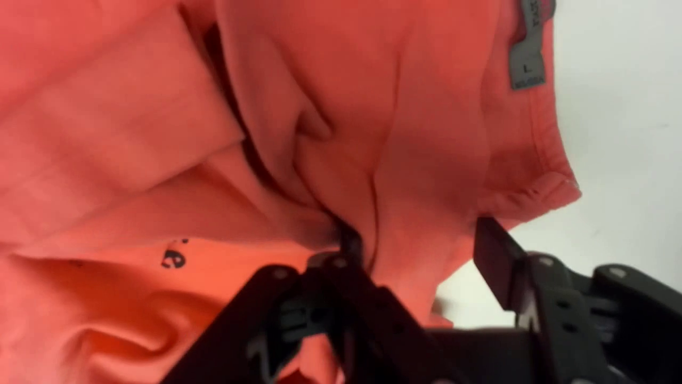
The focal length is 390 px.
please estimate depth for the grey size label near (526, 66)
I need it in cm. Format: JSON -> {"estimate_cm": 15.0}
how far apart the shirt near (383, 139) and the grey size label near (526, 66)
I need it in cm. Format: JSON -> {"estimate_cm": 6.1}
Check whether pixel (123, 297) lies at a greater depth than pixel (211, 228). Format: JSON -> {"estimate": true}
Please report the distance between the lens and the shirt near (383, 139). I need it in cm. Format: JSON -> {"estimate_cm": 15.6}
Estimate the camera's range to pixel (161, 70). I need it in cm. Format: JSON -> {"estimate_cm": 12.4}
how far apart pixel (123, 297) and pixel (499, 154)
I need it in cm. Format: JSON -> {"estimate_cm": 17.6}
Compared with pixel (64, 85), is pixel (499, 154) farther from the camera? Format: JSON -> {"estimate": true}
